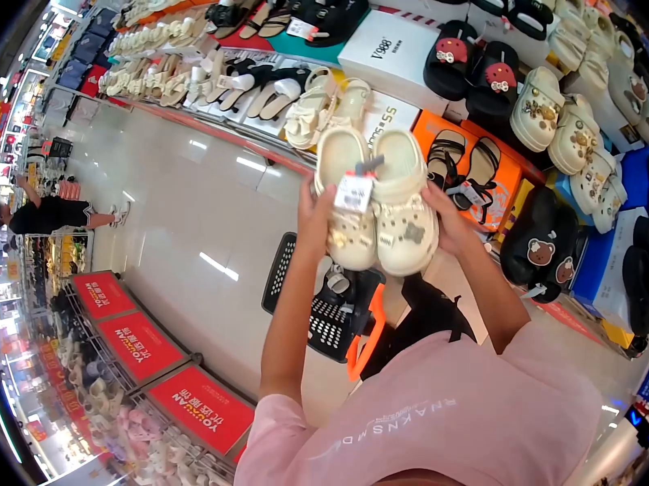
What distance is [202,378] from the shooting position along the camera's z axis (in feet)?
5.217

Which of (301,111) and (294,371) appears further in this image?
(301,111)

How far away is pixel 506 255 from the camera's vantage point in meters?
0.507

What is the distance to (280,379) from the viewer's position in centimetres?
37.3

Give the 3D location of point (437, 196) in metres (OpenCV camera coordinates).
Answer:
(0.171, -0.071, 0.347)

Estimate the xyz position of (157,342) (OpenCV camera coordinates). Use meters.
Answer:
(-1.404, 0.834, 1.624)

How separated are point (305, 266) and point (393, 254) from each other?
5.36 inches

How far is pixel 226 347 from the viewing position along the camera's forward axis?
1.812m

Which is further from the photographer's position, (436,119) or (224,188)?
(224,188)

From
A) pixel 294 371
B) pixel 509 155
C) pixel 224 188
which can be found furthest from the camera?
pixel 224 188

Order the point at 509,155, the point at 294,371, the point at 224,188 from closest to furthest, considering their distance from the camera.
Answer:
the point at 294,371 → the point at 509,155 → the point at 224,188

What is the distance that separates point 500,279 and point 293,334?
36.4 cm

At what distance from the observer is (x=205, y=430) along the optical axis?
3.795ft

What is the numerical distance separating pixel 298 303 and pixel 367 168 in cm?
23.7

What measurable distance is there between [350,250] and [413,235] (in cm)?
10.8

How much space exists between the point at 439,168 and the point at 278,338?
0.545 m

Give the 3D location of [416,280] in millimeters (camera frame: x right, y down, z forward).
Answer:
(512, 213, 1319)

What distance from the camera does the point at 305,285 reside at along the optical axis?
15.42 inches

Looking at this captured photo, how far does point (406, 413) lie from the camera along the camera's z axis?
0.752ft

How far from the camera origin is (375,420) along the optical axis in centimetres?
24.2

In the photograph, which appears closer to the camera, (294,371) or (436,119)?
(294,371)

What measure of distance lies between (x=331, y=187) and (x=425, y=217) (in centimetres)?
15.0

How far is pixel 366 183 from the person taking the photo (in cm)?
34.9
